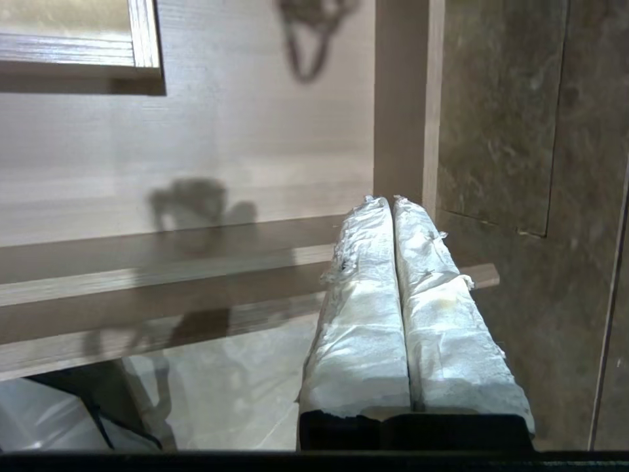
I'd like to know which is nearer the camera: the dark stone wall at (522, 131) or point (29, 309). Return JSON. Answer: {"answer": "point (29, 309)"}
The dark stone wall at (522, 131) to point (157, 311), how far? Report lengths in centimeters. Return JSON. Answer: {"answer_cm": 40.7}
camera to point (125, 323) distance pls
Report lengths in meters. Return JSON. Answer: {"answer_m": 0.312}
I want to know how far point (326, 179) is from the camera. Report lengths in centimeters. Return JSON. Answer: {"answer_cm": 52.2}
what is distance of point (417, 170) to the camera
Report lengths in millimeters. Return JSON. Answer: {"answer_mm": 449}
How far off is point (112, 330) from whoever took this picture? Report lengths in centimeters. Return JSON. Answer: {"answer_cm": 30.6}
